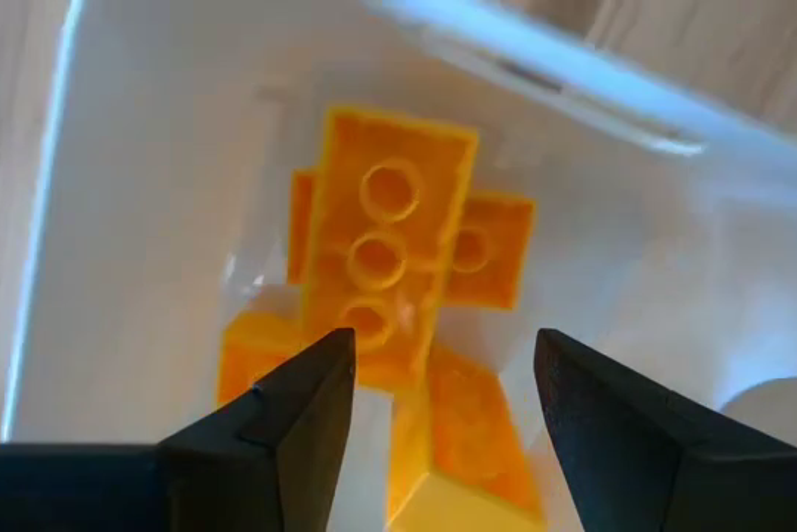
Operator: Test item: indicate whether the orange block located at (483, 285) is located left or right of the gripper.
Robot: Hmm, right.
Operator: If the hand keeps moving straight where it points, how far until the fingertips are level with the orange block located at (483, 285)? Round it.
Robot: Close to 3 centimetres.
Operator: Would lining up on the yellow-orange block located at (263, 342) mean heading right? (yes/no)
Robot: No
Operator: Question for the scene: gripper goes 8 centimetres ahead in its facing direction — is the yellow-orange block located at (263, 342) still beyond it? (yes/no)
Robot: No
